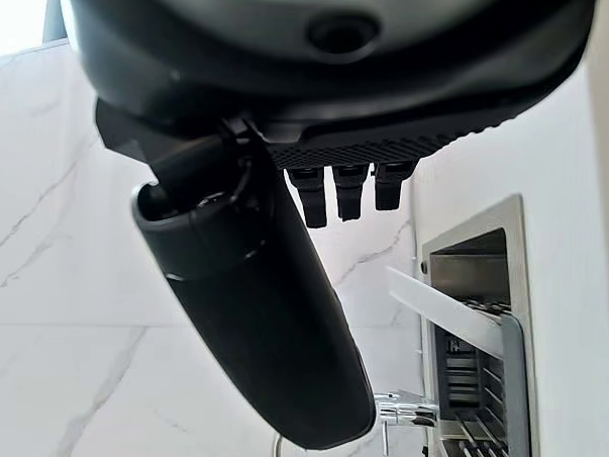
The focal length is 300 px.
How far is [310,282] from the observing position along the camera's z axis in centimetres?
6.1

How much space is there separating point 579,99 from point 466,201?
196 millimetres

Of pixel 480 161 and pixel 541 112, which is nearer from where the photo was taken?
pixel 541 112

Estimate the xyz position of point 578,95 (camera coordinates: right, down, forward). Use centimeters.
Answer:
(13.3, -6.4, 14.6)

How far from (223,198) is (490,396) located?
0.546 metres

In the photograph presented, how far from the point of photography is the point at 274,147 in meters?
0.061

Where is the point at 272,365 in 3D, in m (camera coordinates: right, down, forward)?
(-0.007, 0.028, 0.061)

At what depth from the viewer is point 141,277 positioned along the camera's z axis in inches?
28.46

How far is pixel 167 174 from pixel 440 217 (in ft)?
1.515

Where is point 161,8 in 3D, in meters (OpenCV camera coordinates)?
(-0.018, -0.027, 0.039)

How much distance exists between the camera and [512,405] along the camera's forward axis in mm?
206

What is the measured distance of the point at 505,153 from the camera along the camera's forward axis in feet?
0.759

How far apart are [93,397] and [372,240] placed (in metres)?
0.738

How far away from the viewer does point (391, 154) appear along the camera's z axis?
3.18 inches

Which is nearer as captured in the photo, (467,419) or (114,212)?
(467,419)

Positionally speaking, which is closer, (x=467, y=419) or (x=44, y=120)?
(x=467, y=419)

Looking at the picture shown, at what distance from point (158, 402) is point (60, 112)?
0.805m

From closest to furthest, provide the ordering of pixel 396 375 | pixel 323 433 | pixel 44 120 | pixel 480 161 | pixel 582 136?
pixel 323 433 < pixel 582 136 < pixel 480 161 < pixel 396 375 < pixel 44 120

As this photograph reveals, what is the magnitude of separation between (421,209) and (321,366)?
579 mm

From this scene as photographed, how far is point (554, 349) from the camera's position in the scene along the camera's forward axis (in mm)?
170

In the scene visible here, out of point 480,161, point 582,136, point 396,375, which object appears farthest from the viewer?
point 396,375

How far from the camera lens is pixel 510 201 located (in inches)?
8.70

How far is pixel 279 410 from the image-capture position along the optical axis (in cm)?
6.6
